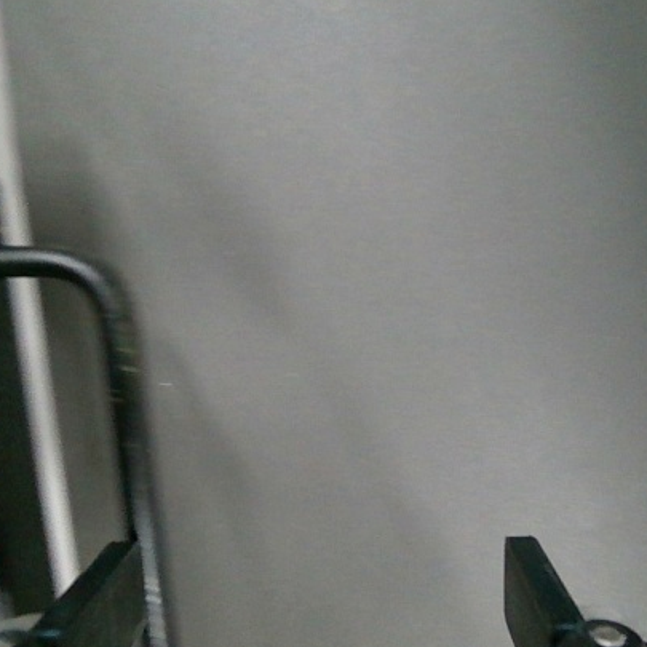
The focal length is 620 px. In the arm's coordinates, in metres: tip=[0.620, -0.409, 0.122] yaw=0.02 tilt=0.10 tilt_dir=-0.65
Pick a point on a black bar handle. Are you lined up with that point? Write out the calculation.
Black bar handle: pixel (127, 419)
Going straight down, the gripper lands at: (322, 434)
Error right in the image ≈ -0.048 m
Error up in the image ≈ 0.047 m
Image right, in the arm's axes = (cos(yaw), sin(yaw)) = (cos(0.02), sin(0.02)) = (1.000, 0.020)
Image up, in the arm's axes = (-sin(yaw), cos(yaw)) = (-0.020, 1.000)
Move = error right × image right + error up × image up = -0.048 × (1.000, 0.020) + 0.047 × (-0.020, 1.000) = (-0.049, 0.046) m
New position = tip + move = (0.620, -0.409) + (-0.049, 0.046) = (0.571, -0.363) m
Length of the move = √((-0.049)² + 0.046²) = 0.067 m
Lined up (within 0.02 m)? 0.067 ≥ 0.02, so no
